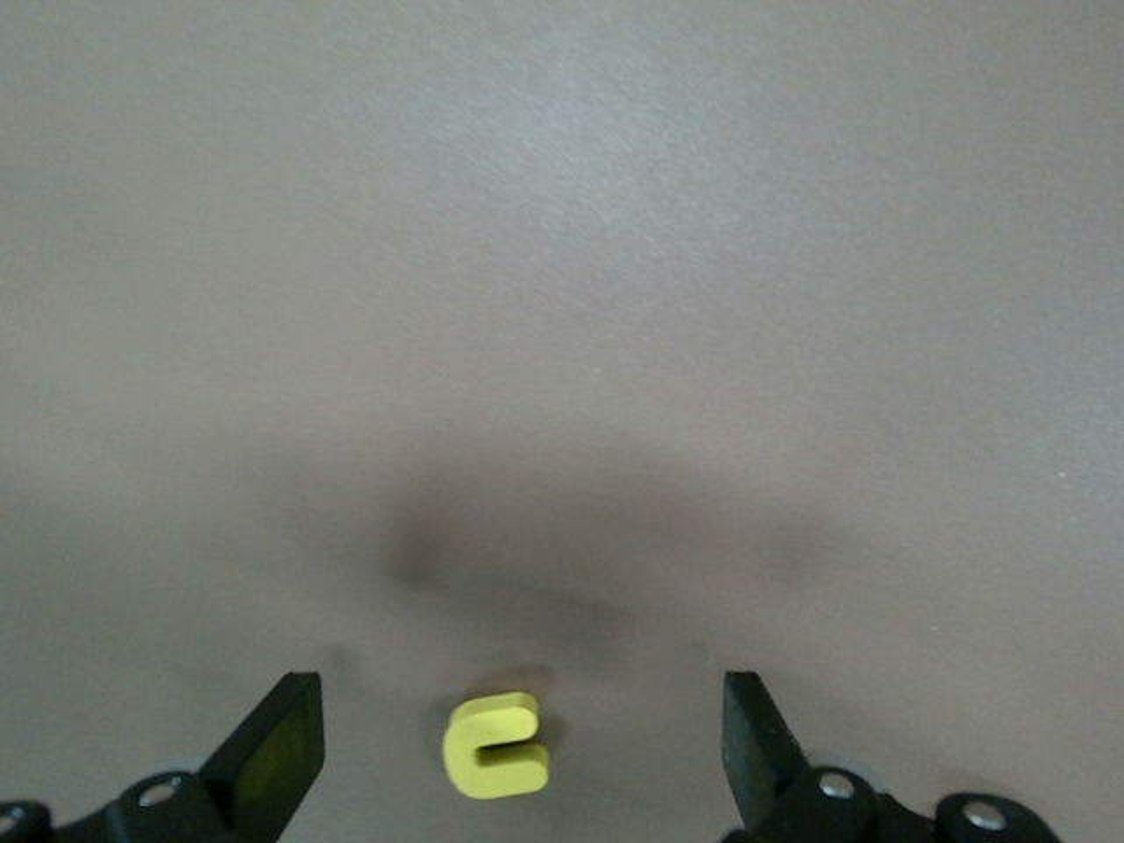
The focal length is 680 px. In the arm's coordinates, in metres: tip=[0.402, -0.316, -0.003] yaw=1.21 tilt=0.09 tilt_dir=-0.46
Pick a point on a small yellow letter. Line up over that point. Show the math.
Small yellow letter: pixel (485, 768)
Going straight down, the gripper lands at: (526, 674)
Error right in the picture ≈ -0.011 m
Error up in the picture ≈ -0.022 m
Picture right, in the arm's axes = (cos(yaw), sin(yaw)) = (cos(1.21), sin(1.21)) = (0.353, 0.936)
Picture up, in the arm's axes = (-sin(yaw), cos(yaw)) = (-0.936, 0.353)
Move = error right × picture right + error up × picture up = -0.011 × (0.353, 0.936) + (-0.022) × (-0.936, 0.353) = (0.017, -0.018) m
Goal = tip + move = (0.402, -0.316) + (0.017, -0.018) = (0.419, -0.334) m
Length of the move = √(0.017² + (-0.018)²) = 0.025 m
Lined up before the move (within 0.02 m)? 0.025 ≥ 0.02, so no
